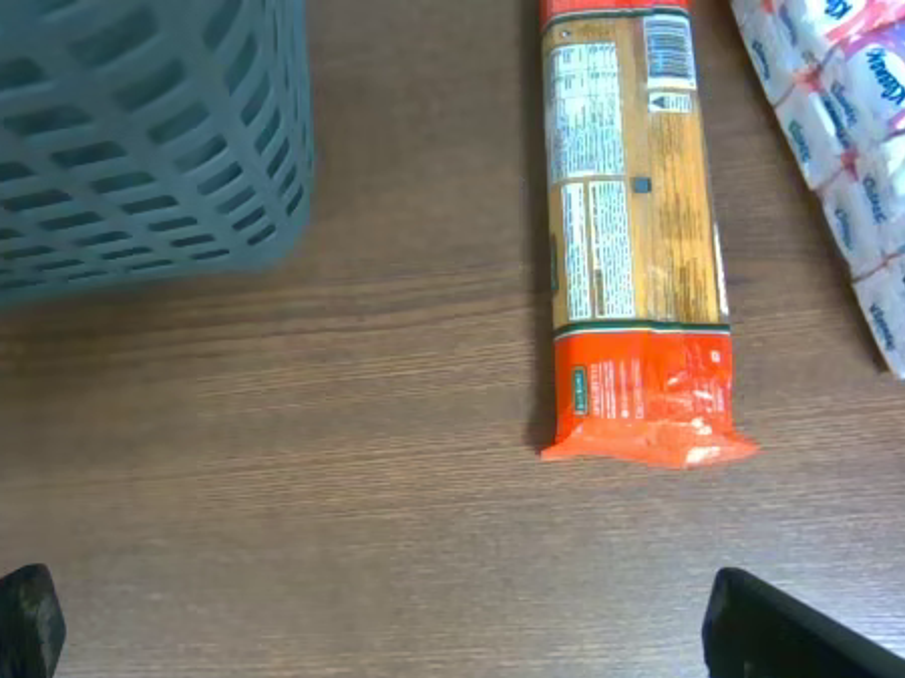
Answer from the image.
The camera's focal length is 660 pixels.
1. Which way is the orange snack pack located at (642, 318) from the fingertips, left or right, and how far?
A) right by 0.13m
B) left by 0.13m
A
2. How far should you strafe to line up with the barcode located at (668, 41)?
A) right by 0.15m
B) left by 0.15m
A
3. image from the wrist: is it up or down to get on the barcode located at (668, 41)
A) up
B) down
A
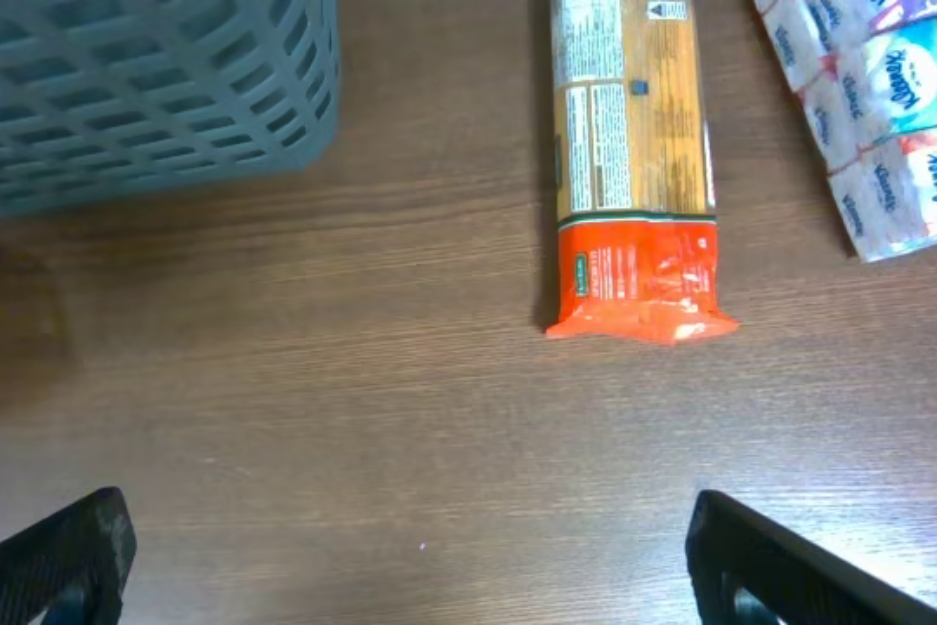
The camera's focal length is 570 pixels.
4. Which way is the orange snack pack located at (637, 223) from the fingertips, left or right, and how far?
A) right by 0.12m
B) left by 0.12m
A
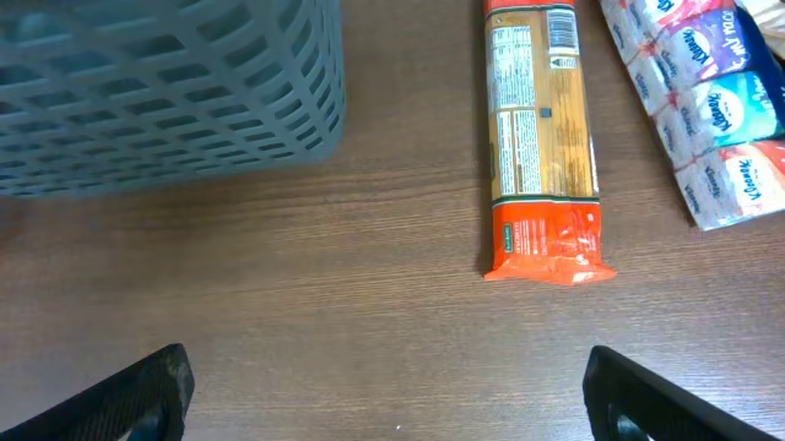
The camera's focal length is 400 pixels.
5. Which way is the orange snack pack located at (546, 202) from the fingertips, left or right, and how far?
A) right by 0.12m
B) left by 0.12m
A
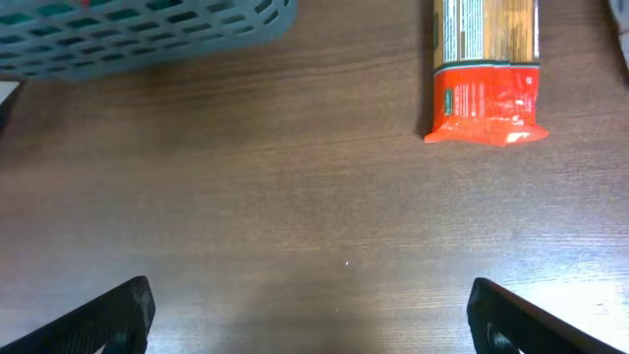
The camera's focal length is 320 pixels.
6. Which way is the orange snack pack located at (486, 29) from the fingertips, left or right, and how far?
A) right by 0.15m
B) left by 0.15m
A
